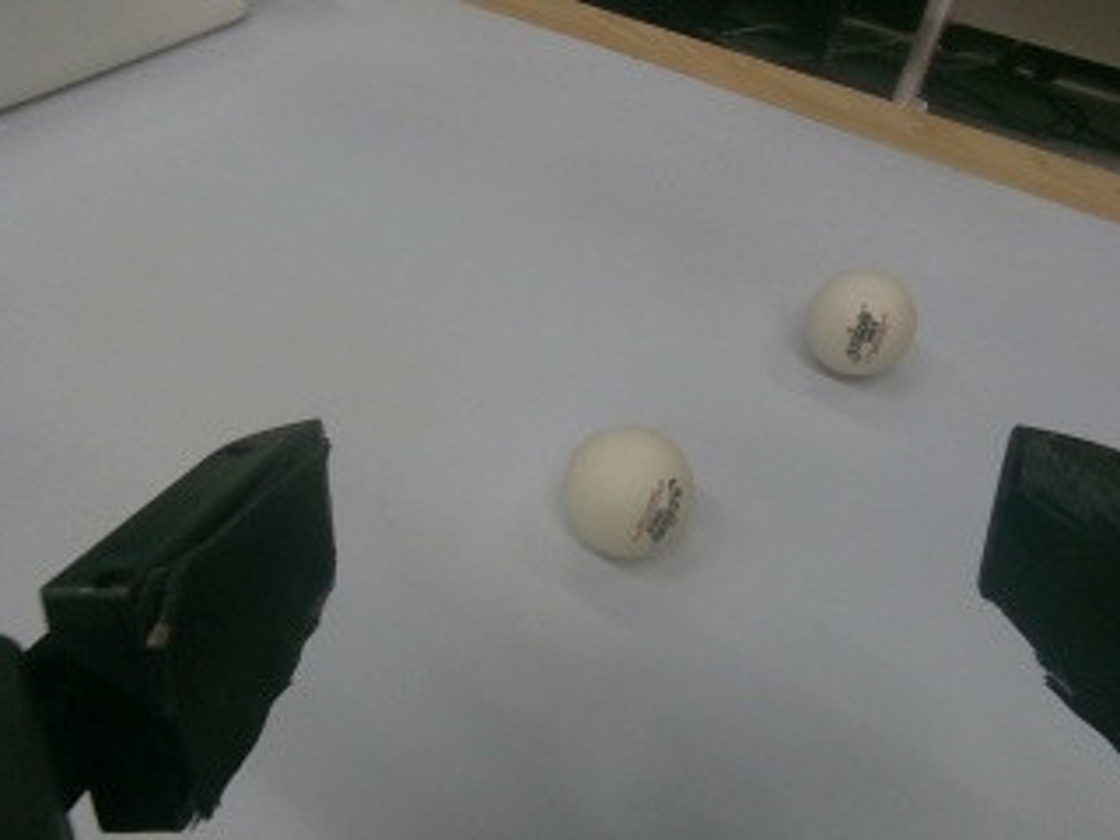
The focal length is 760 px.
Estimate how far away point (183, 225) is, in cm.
33.7
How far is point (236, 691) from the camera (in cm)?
7.0
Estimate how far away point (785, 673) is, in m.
0.22
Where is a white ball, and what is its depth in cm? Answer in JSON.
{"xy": [628, 481], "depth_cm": 21.8}
